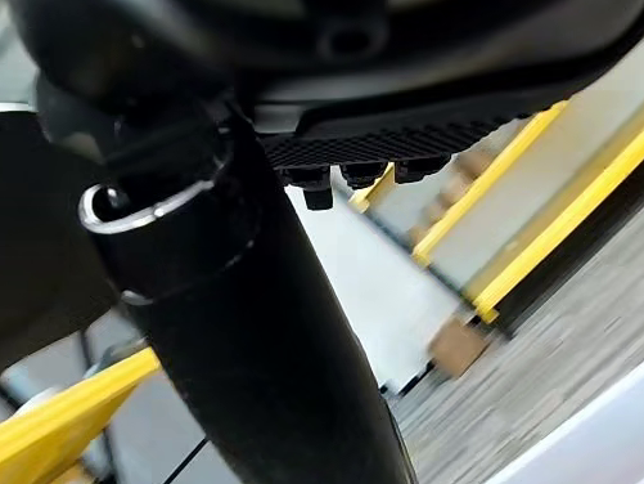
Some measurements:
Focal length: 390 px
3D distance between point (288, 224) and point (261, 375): 2.8 cm
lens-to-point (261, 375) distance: 7.0 cm
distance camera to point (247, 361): 6.9 cm
